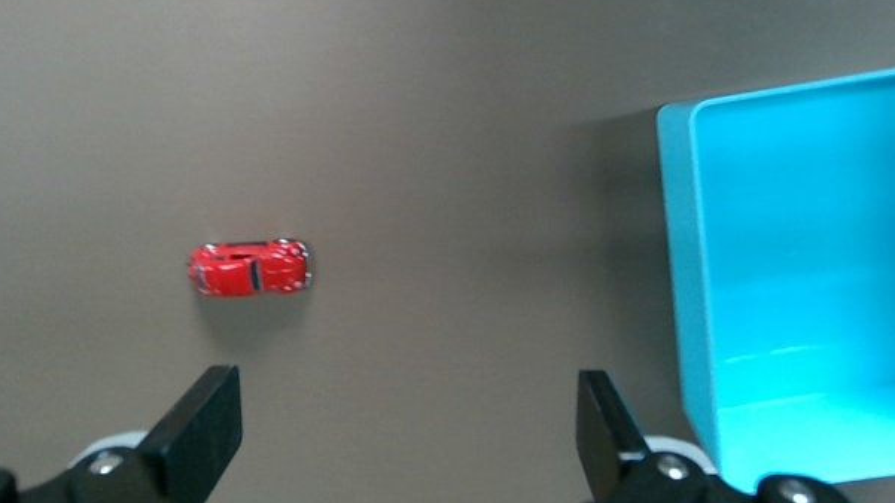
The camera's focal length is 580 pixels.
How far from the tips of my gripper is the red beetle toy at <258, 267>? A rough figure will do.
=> 33 centimeters
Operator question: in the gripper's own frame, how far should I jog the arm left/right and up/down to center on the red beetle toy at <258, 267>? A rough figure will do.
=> left: 14 centimeters, then down: 5 centimeters
